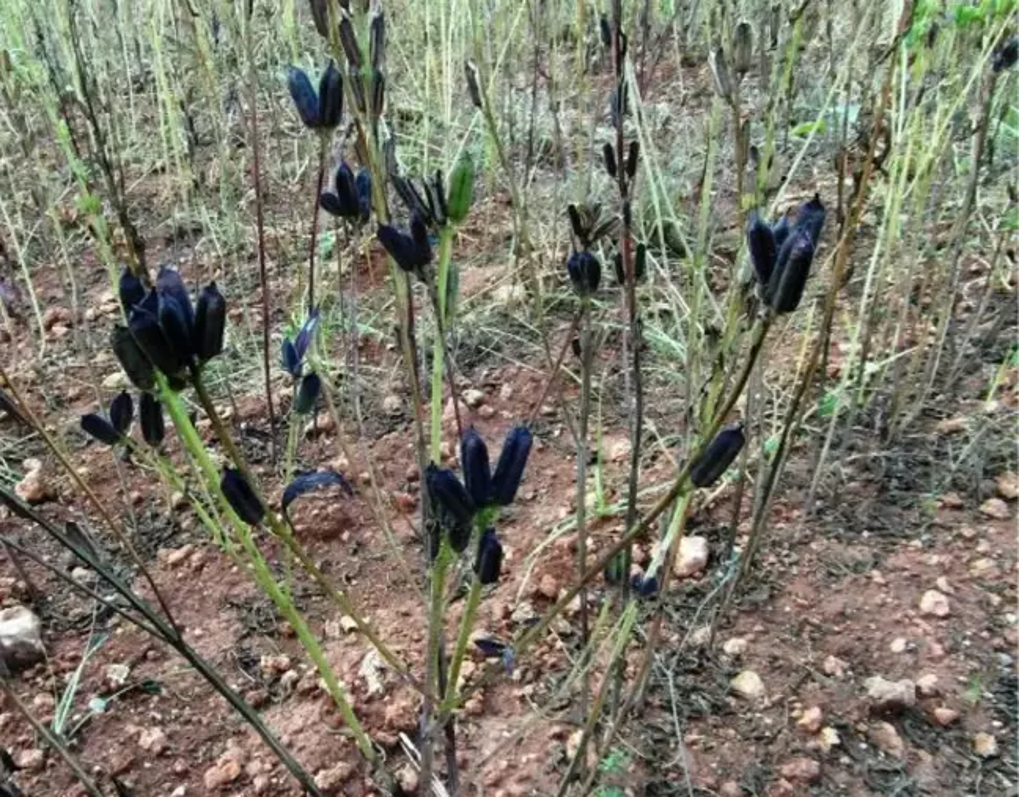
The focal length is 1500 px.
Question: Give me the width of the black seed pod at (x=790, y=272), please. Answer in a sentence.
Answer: My estimate is 0.4 in.

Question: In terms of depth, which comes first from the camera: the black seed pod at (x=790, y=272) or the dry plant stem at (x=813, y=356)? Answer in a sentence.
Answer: The black seed pod sits closer.

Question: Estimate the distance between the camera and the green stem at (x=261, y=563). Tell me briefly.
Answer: Looks like 19.5 in.

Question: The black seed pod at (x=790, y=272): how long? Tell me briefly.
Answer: 1.0 in, roughly.

